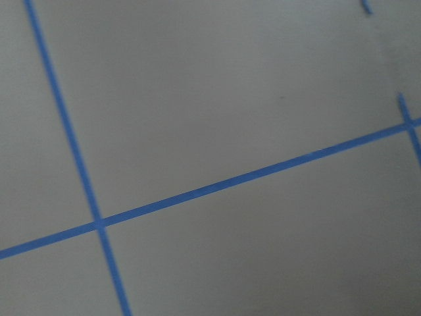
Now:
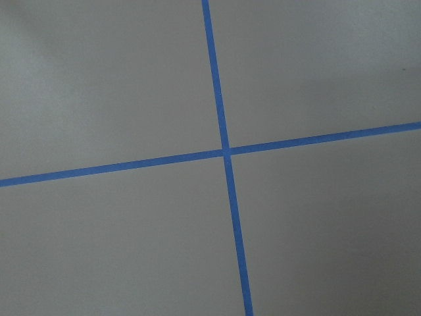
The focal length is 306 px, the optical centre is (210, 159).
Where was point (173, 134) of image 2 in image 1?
[34, 214]
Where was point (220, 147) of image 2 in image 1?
[92, 220]
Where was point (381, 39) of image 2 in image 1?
[256, 65]
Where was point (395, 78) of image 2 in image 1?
[275, 109]
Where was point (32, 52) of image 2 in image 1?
out of view
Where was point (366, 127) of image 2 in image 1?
[249, 169]
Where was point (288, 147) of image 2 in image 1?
[168, 207]
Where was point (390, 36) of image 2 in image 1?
[265, 60]
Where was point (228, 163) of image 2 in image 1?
[103, 236]
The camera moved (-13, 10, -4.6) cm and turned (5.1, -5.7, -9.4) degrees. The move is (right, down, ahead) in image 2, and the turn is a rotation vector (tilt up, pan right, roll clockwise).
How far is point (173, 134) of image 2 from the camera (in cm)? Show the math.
Same point in image 1: (34, 214)
Lens distortion: small
Without the rotation = (34, 214) rotated by (-5.1, 5.7, 9.4) degrees = (62, 213)
Shift in x = 62 - 173 = -111 px
Pixels from centre = 62 - 210 = -148 px
Depth = (focal length * move right - pixels from centre * move ahead) / shift = (306 * (-13) - (-148) * (-4.6)) / (-111) = (-3978 - 680.8) / (-111) = -4658.8 / (-111) = 42.0 cm
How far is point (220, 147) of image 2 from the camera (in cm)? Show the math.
Same point in image 1: (92, 220)
Lens distortion: small
Without the rotation = (92, 220) rotated by (-5.1, 5.7, 9.4) degrees = (113, 229)
Shift in x = 113 - 220 = -107 px
Pixels from centre = 113 - 210 = -97 px
Depth = (focal length * move right - pixels from centre * move ahead) / shift = (306 * (-13) - (-97) * (-4.6)) / (-107) = (-3978 - 446.2) / (-107) = -4424.2 / (-107) = 41.3 cm
